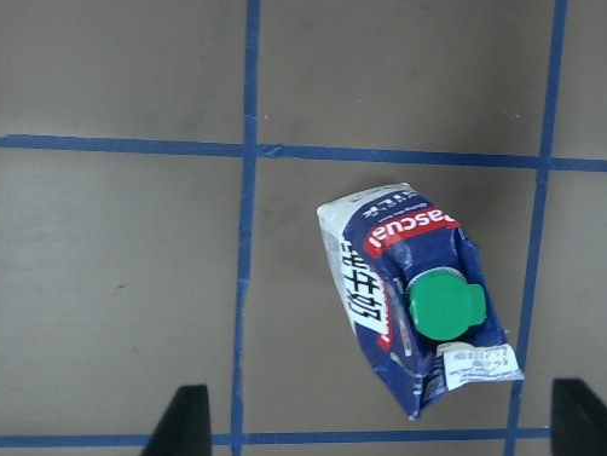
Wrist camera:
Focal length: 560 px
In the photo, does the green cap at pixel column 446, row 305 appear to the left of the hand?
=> No
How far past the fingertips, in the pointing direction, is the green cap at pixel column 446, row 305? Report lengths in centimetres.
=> ~10cm
